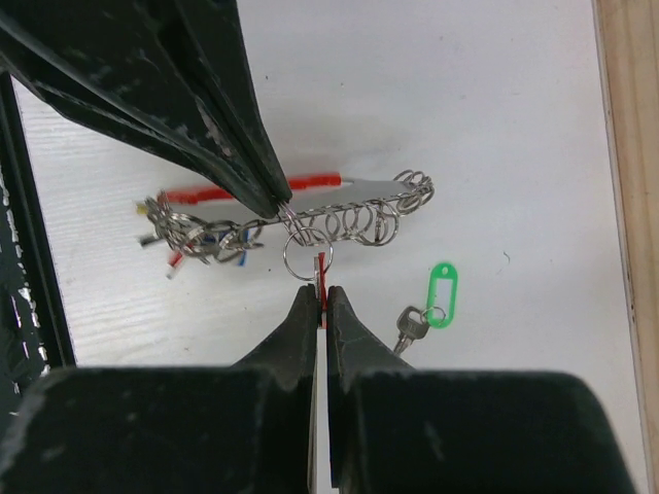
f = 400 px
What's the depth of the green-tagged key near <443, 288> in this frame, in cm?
29.6 centimetres

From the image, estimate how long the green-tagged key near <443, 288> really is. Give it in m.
0.049 metres

